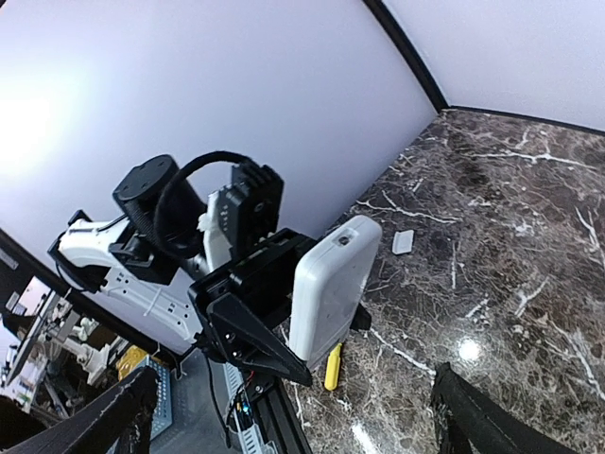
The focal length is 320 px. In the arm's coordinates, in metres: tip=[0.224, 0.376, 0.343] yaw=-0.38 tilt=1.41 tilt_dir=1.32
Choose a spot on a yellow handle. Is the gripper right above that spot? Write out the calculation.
Yellow handle: pixel (333, 369)
Spot straight below the gripper: below the picture
Gap right in the picture ≈ -0.182 m
Gap up in the picture ≈ 0.199 m
Picture right, in the arm's axes = (cos(yaw), sin(yaw)) = (cos(-0.38), sin(-0.38)) = (0.929, -0.371)
Picture up, in the arm's axes = (-sin(yaw), cos(yaw)) = (0.371, 0.929)
Move = gap right × picture right + gap up × picture up = -0.182 × (0.929, -0.371) + 0.199 × (0.371, 0.929) = (-0.095, 0.252) m
Target = tip + move = (0.224, 0.376) + (-0.095, 0.252) = (0.129, 0.628) m
Distance to move = √((-0.095)² + 0.252²) = 0.269 m
Lined up (within 0.02 m)? 0.269 ≥ 0.02, so no
